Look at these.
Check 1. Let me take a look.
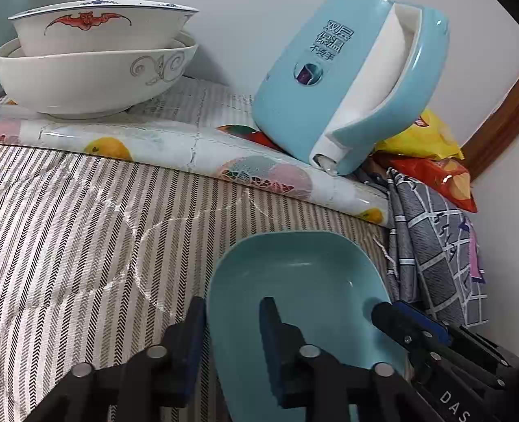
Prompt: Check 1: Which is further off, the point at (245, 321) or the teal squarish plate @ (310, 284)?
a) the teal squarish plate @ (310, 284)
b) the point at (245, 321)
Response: a

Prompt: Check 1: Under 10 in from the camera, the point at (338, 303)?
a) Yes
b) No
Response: a

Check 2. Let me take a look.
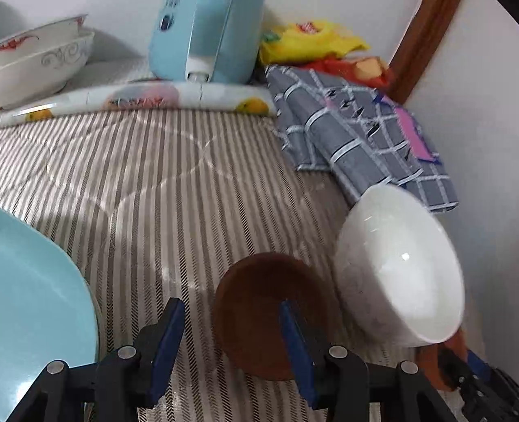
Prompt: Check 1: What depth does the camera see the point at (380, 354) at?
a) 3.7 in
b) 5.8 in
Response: b

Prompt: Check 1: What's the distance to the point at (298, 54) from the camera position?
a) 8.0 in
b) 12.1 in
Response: a

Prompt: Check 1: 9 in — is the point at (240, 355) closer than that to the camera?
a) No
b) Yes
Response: b

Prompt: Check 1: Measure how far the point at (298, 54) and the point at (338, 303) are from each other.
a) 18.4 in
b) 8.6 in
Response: b

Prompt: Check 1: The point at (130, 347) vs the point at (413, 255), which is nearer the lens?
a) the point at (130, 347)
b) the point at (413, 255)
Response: a

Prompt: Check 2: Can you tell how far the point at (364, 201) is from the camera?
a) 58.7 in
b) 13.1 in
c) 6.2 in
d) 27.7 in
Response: c

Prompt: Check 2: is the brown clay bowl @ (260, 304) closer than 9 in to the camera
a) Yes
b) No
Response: a

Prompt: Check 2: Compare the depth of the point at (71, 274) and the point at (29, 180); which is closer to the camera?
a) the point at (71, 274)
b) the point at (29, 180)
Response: a

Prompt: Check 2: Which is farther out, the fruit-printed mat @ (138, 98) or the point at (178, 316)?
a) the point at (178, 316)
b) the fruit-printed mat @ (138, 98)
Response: b

